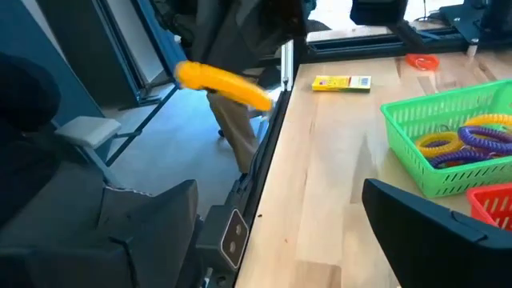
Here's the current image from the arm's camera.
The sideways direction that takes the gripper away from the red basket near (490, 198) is left.
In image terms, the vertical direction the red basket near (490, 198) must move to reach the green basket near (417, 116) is up.
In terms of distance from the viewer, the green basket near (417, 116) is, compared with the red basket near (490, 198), farther.
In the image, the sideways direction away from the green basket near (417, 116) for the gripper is left.
